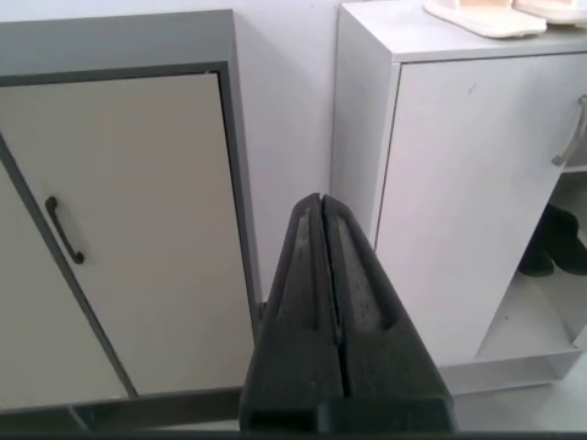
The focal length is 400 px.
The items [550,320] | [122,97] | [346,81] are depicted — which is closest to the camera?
[122,97]

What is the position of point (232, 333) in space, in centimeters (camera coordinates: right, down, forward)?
(-9.1, 17.2, 59.9)

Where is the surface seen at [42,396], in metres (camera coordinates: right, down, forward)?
(-0.425, 0.299, 0.658)

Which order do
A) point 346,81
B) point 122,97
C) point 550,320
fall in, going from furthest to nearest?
point 550,320 > point 346,81 > point 122,97

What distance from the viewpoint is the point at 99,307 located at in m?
0.54

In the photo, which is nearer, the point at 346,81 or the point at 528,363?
the point at 346,81

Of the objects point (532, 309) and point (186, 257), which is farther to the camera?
point (532, 309)

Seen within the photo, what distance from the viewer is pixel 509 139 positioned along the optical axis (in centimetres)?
44.6

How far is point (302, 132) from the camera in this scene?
68.2 cm

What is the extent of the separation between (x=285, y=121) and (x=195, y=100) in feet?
0.97

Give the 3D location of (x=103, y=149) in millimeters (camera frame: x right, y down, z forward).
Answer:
(-195, -72, 407)

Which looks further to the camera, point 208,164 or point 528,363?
point 528,363

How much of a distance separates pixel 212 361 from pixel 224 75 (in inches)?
17.89

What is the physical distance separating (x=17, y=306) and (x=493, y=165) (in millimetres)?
633

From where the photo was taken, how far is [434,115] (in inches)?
16.41

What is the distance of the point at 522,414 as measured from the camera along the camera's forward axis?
2.516 ft

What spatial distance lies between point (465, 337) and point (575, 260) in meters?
0.21

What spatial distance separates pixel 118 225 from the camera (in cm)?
46.6

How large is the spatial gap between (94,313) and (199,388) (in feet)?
0.79

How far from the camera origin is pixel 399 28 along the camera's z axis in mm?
440

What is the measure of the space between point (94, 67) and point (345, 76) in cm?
32.4

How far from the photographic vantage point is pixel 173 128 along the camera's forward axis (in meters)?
0.40

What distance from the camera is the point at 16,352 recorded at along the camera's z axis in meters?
0.58
